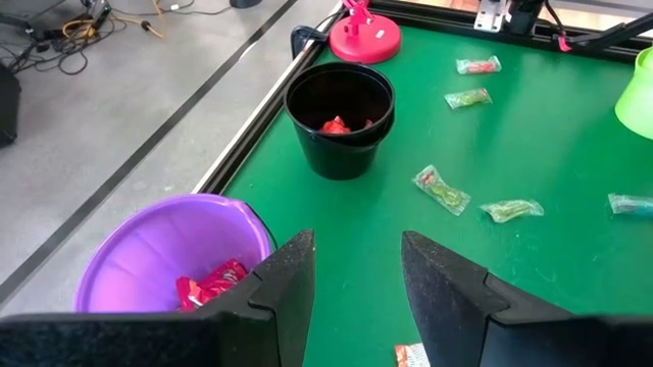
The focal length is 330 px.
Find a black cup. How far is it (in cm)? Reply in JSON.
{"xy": [343, 90], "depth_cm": 50.4}
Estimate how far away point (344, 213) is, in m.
0.46
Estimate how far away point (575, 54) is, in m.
0.64
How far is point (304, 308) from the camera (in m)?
0.09
